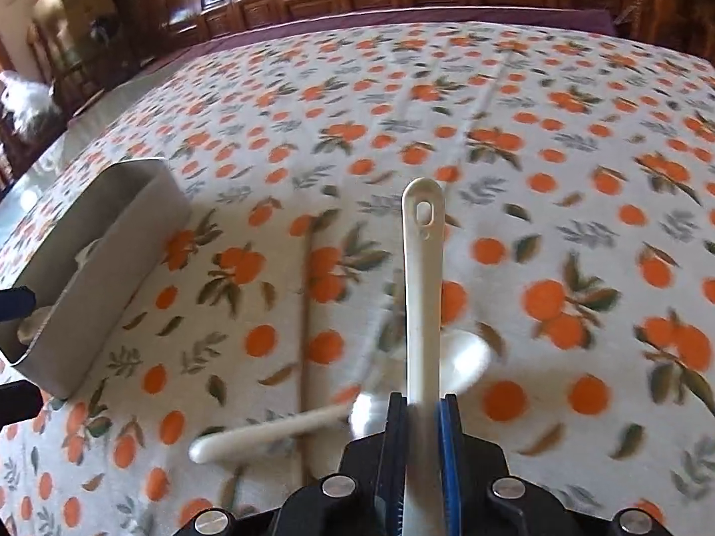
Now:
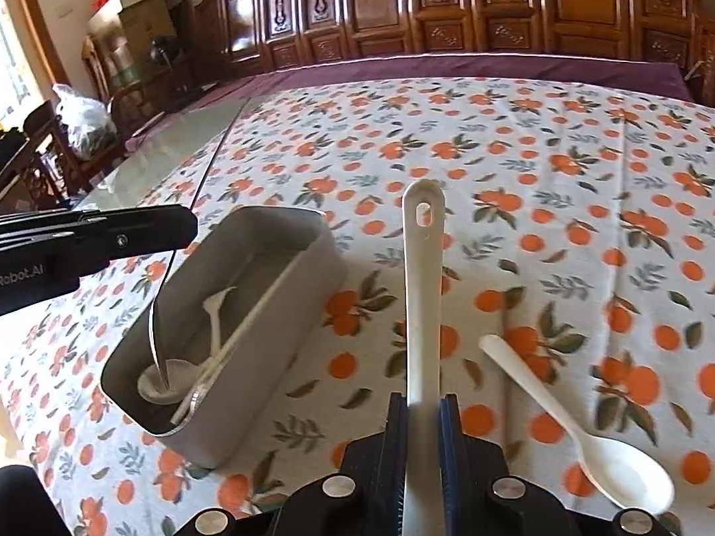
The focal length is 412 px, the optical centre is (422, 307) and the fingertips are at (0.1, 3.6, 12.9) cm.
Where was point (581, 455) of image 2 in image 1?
[355, 377]
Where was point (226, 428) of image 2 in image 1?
[69, 359]
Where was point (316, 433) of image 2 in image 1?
[137, 360]
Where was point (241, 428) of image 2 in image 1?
[87, 361]
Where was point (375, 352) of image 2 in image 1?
[193, 282]
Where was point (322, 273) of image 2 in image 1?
[161, 215]
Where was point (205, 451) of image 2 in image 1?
[57, 383]
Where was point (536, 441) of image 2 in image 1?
[312, 362]
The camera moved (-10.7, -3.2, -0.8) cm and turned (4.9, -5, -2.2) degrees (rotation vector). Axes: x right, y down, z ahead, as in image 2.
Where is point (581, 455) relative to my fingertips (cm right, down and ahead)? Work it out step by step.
Same point in image 1: (355, 377)
Lens distortion: too large to triangulate
Estimated depth ≈ 20.7 cm
Right of the camera ≈ 8.9 cm
Down from the camera ≈ 8.3 cm
Offset = (right, down, depth) - fingertips = (8.9, 8.3, 20.7) - (0.1, 3.6, 12.9) = (8.8, 4.7, 7.8) cm
If I closed now, would that point be between the fingertips? no
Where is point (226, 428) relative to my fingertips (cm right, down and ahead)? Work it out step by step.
Same point in image 1: (69, 359)
Lens distortion: too large to triangulate
Estimated depth ≈ 23.3 cm
Right of the camera ≈ -12.5 cm
Down from the camera ≈ 7.7 cm
Offset = (right, down, depth) - fingertips = (-12.5, 7.7, 23.3) - (0.1, 3.6, 12.9) = (-12.6, 4.1, 10.4) cm
If I closed now, would that point be between the fingertips? no
